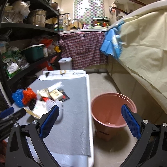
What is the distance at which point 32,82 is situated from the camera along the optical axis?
0.733m

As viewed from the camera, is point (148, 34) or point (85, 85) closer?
point (148, 34)

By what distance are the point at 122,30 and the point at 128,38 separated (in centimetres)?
12.5

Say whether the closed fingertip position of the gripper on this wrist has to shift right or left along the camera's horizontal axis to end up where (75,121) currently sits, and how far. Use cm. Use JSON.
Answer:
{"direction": "left", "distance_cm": 4.5}

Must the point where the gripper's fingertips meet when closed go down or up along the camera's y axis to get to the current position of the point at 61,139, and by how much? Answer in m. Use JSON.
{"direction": "down", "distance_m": 0.148}

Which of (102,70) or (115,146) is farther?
(102,70)

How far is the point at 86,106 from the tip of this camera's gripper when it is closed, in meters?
0.212

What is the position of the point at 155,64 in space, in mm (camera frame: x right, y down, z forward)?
(290, -81, 214)

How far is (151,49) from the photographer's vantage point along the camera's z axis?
0.228 m

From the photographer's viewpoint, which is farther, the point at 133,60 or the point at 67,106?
the point at 133,60

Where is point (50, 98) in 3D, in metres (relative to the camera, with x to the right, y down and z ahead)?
(-0.169, 0.078, 0.381)

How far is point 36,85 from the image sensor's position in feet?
1.751

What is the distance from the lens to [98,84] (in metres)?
1.133

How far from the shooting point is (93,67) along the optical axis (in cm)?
146.0

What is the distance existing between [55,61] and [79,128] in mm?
1289

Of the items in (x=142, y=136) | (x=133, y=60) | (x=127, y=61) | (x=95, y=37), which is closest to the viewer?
(x=142, y=136)

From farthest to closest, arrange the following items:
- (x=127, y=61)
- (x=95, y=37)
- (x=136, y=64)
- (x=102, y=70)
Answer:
(x=102, y=70)
(x=95, y=37)
(x=127, y=61)
(x=136, y=64)

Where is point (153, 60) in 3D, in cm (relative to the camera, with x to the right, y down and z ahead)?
(29.0, -9.9, 21.9)

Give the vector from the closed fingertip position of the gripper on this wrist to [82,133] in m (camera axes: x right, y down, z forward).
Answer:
(-0.018, 0.123, 0.089)

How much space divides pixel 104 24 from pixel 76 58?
3.412 ft

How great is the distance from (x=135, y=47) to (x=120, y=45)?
18.8cm

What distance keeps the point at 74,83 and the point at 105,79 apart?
2.795ft

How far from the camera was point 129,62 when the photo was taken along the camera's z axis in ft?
1.441

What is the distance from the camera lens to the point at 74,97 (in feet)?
1.327

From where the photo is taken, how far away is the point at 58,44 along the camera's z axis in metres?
1.210

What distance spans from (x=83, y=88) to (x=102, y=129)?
0.827 feet

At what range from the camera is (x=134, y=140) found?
371mm
